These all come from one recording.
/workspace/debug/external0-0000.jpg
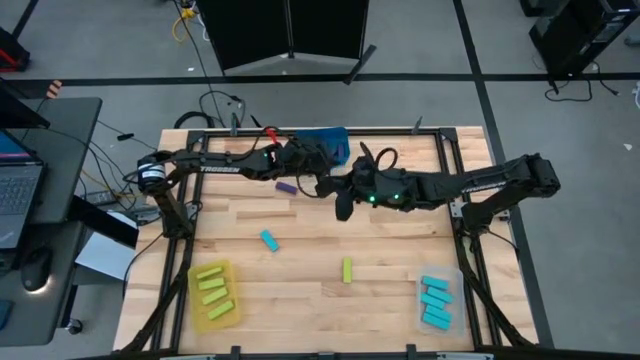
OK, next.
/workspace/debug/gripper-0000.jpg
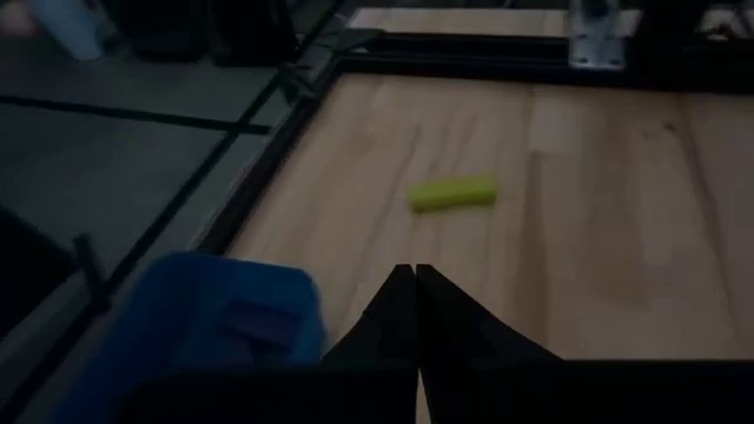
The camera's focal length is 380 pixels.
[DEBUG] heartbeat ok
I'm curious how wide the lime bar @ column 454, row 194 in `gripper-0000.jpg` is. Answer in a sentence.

That'd be about 0.027 meters.

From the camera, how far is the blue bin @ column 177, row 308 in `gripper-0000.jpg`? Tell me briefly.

Around 0.285 meters.

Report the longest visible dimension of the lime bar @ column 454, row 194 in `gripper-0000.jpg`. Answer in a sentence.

My estimate is 0.078 meters.

